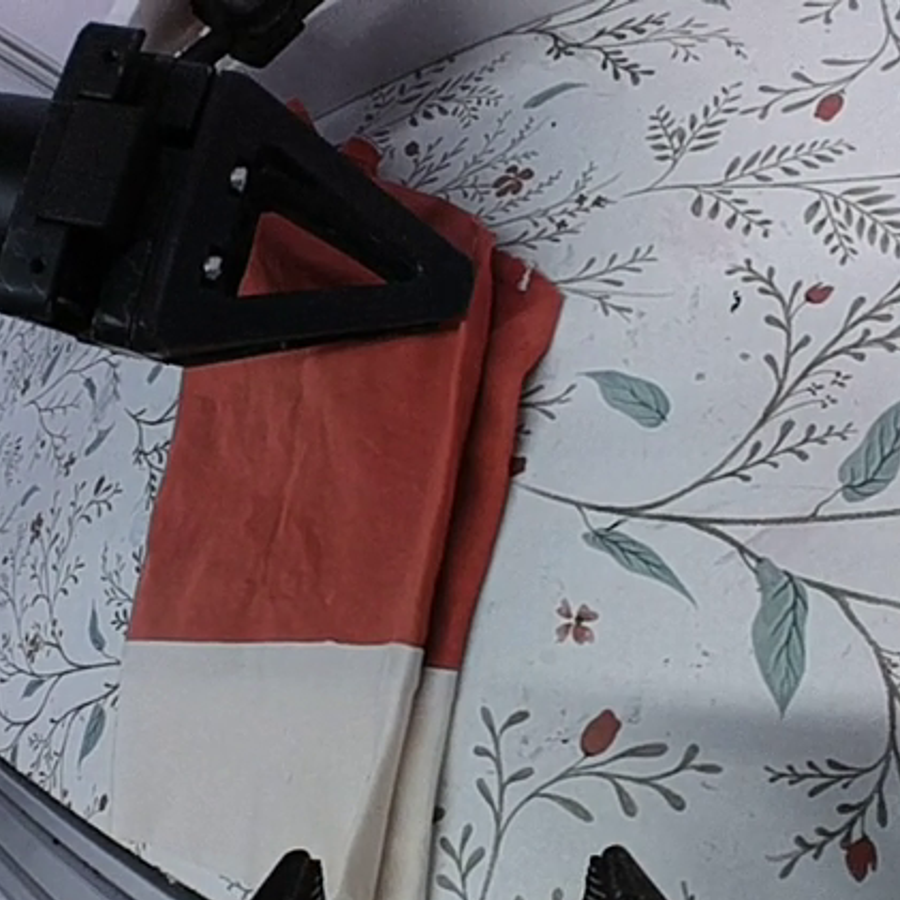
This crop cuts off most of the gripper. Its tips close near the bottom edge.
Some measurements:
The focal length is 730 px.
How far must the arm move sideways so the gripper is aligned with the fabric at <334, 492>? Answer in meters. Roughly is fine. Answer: Should be 0.03 m left.
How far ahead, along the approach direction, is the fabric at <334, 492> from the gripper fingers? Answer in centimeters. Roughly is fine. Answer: Approx. 14 cm.
